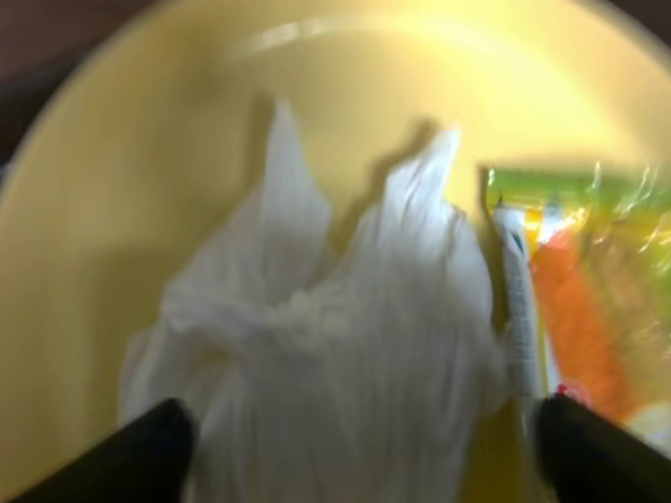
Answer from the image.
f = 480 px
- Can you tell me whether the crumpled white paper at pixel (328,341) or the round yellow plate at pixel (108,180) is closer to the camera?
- Looking at the crumpled white paper at pixel (328,341) and the round yellow plate at pixel (108,180), what sits nearer the lens is the crumpled white paper.
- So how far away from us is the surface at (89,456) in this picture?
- From the lens, the surface at (89,456) is about 0.070 m away.
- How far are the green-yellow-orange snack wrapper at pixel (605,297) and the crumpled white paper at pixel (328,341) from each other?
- The Euclidean distance from the green-yellow-orange snack wrapper at pixel (605,297) to the crumpled white paper at pixel (328,341) measures 0.071 m.
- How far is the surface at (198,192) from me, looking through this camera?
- The distance between the lens and the surface at (198,192) is 0.133 m.
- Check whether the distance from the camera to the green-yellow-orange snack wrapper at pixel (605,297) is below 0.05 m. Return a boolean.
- False
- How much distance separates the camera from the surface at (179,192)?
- The camera sees the surface at (179,192) at a depth of 0.131 m.
